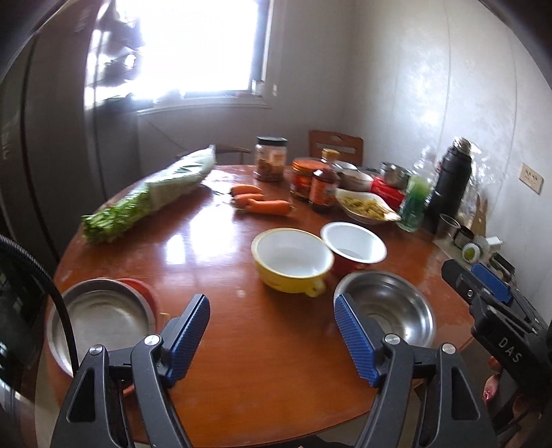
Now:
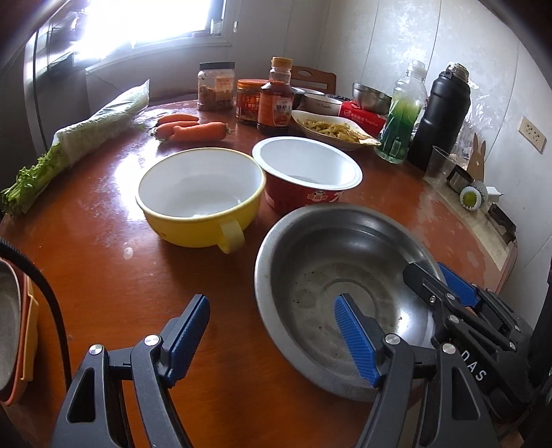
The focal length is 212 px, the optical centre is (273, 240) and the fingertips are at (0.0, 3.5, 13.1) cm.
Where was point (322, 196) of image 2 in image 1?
[362, 266]
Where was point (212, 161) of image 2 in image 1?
[294, 238]
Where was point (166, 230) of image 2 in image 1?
[281, 282]
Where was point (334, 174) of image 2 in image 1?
[369, 252]
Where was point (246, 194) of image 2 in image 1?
[317, 263]
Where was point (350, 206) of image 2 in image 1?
[378, 271]
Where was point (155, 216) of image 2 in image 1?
[275, 273]
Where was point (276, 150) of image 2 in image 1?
[333, 233]
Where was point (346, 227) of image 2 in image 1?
[376, 283]
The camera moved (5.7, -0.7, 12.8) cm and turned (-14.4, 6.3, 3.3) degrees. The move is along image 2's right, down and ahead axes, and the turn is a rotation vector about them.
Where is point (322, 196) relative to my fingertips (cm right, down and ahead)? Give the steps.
In image 1: (362, 266)
Lens distortion: too large to triangulate
Depth by eye ~ 17.5 cm
Right of the camera ~ 4.2 cm
Down from the camera ~ -3.8 cm
Offset = (right, down, depth) - fingertips = (4.2, -3.8, 17.5) - (0.0, 3.5, 13.1) = (4.2, -7.3, 4.4) cm
Between the fingers? no
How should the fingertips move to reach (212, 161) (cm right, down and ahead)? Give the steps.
In image 1: (294, 238)
Lens distortion: too large to triangulate
Depth by eye ~ 19.9 cm
Right of the camera ~ -6.2 cm
Down from the camera ~ -8.2 cm
Offset = (right, down, depth) - fingertips = (-6.2, -8.2, 19.9) - (0.0, 3.5, 13.1) = (-6.2, -11.7, 6.8) cm
Between the fingers? no
